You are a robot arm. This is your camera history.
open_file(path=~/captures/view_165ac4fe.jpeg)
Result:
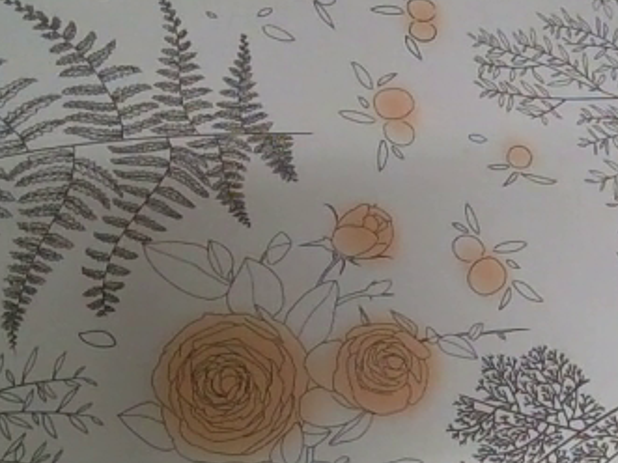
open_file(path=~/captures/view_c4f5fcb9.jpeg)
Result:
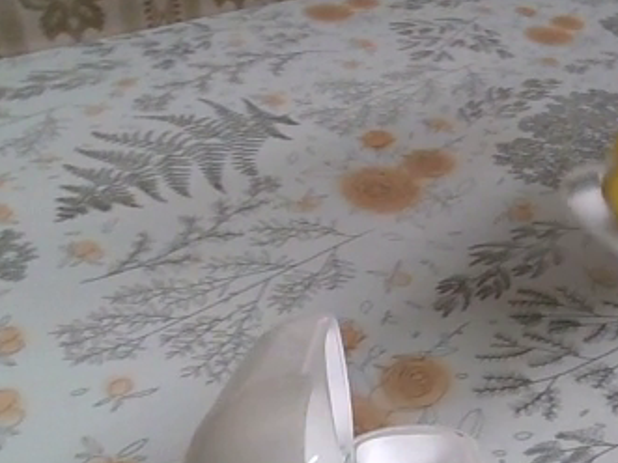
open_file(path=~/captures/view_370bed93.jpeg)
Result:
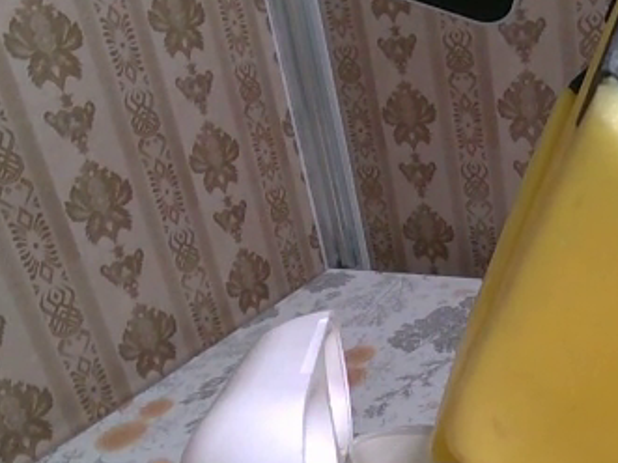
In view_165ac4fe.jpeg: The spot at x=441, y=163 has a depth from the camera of 225 mm.
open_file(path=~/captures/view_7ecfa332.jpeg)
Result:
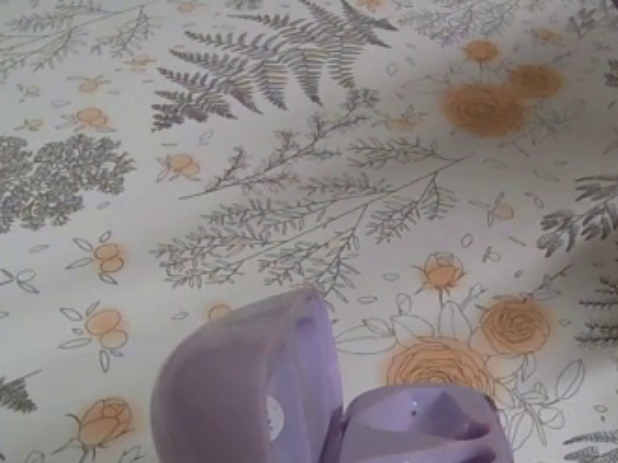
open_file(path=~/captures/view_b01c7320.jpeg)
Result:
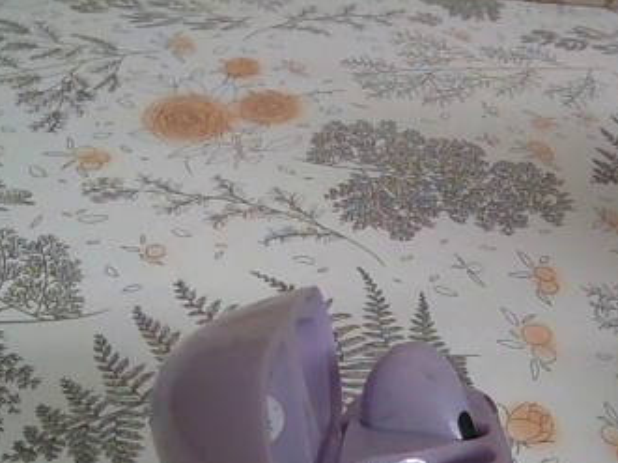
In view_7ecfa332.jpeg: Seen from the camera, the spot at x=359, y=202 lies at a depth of 329 mm.
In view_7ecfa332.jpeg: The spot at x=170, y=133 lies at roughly 369 mm from the camera.
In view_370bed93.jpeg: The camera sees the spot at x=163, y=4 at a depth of 727 mm.
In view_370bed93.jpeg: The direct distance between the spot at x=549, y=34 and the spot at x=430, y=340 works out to 306 mm.
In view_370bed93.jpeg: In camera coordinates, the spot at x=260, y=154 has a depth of 825 mm.
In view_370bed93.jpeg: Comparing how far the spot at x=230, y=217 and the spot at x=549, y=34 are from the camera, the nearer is the spot at x=549, y=34.
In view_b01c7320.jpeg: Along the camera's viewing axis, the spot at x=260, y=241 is 313 mm out.
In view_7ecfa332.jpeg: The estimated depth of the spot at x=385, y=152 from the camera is 354 mm.
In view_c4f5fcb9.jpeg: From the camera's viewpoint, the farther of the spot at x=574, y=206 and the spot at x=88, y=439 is the spot at x=88, y=439.
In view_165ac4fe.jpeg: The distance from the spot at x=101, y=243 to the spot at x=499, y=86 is 132 mm.
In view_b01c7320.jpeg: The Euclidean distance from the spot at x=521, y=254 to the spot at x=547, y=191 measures 53 mm.
